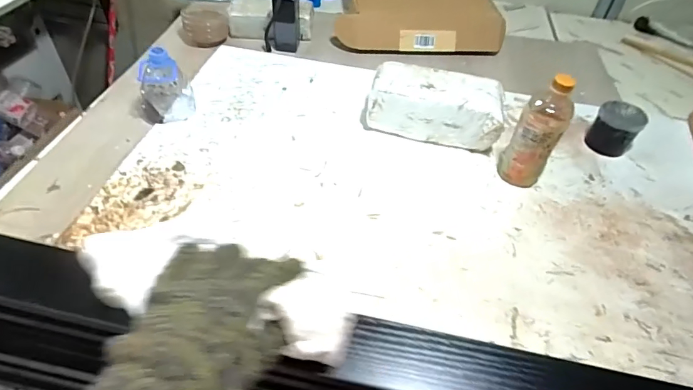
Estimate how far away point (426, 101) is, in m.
0.754
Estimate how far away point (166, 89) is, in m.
0.750
